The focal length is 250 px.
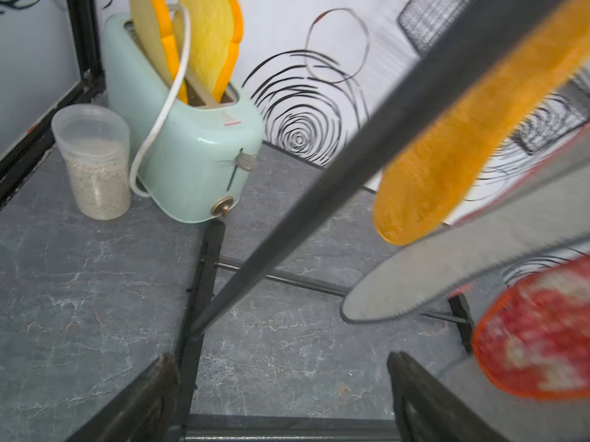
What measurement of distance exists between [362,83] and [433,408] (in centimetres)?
56.1

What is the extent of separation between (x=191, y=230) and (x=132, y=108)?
16.8cm

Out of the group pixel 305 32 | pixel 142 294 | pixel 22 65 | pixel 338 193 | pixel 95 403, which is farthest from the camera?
pixel 305 32

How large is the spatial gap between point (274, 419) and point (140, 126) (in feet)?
1.226

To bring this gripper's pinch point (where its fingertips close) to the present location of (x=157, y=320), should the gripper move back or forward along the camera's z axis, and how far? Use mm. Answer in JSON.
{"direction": "forward", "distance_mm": 200}

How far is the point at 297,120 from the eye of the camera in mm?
575

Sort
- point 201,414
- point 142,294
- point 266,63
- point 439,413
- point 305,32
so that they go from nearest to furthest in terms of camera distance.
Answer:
point 439,413
point 201,414
point 142,294
point 305,32
point 266,63

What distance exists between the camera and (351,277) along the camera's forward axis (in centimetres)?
48.8

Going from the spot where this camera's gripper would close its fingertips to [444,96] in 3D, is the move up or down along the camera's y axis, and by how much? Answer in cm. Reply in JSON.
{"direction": "up", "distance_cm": 8.2}

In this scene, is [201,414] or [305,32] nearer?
[201,414]

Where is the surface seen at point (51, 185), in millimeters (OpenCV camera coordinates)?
(-320, -44, 308)

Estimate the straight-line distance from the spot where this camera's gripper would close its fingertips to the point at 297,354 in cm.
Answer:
29.6

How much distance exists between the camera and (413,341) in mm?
482

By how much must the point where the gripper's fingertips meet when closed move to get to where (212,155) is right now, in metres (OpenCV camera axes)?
(-0.087, -0.119, 0.177)

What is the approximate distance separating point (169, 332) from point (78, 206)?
192 millimetres

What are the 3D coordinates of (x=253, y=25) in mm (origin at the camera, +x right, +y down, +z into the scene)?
(-75, -324, 437)

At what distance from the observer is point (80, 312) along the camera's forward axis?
0.859ft

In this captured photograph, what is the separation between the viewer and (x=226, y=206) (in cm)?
35.9

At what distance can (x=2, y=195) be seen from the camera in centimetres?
28.7

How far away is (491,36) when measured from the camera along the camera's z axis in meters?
0.059

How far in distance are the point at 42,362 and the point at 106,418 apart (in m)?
0.278

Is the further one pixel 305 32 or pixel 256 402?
pixel 305 32

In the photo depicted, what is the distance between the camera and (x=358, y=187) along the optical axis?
0.094 metres

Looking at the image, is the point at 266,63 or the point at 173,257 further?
the point at 266,63

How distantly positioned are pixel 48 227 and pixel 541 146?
99.0cm

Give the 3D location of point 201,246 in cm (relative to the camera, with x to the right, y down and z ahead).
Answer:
(-13.7, 3.5, 35.6)

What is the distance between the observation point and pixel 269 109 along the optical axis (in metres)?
0.552
